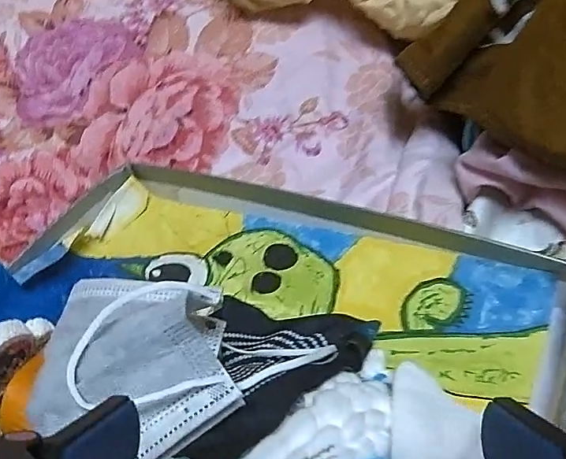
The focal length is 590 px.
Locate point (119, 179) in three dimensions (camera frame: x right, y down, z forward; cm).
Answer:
(-13.3, -4.1, 46.4)

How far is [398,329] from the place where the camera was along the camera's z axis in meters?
0.339

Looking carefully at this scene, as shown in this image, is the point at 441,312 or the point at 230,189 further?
the point at 230,189

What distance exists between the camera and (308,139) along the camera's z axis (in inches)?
19.47

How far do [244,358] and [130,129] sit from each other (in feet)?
1.028

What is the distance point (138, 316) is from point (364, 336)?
0.452 feet

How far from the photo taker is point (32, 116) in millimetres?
523

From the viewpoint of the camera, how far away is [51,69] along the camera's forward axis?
53.5 cm

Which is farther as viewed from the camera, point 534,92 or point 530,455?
point 534,92

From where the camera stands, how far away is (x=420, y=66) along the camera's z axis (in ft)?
1.431

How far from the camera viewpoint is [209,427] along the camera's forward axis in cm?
22.0

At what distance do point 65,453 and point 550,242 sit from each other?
0.340m

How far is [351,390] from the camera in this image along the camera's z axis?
230 mm

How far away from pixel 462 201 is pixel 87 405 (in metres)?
0.304

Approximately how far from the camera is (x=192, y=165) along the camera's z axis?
0.510 m

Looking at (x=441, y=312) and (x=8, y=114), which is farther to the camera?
(x=8, y=114)

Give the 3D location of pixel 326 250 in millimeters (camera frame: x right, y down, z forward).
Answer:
(29, 14, 393)

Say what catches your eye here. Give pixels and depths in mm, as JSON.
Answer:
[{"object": "grey mask", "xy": [138, 354], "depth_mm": 233}, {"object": "tray", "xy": [366, 216], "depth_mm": 386}]
